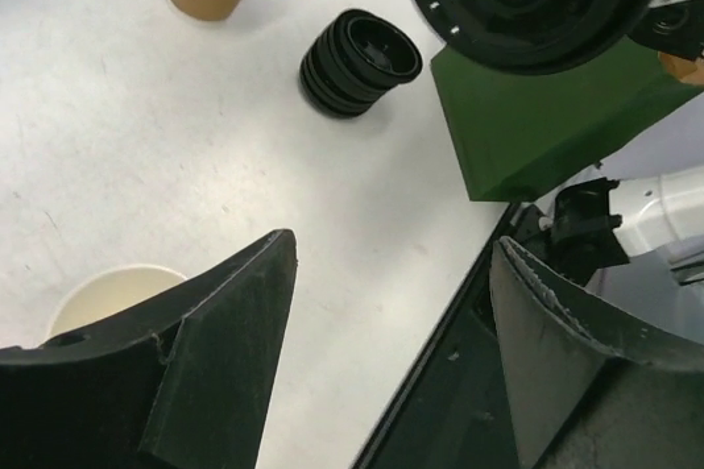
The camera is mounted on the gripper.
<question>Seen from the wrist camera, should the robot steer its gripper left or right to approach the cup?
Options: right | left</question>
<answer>left</answer>
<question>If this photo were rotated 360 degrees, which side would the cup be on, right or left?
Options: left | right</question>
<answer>left</answer>
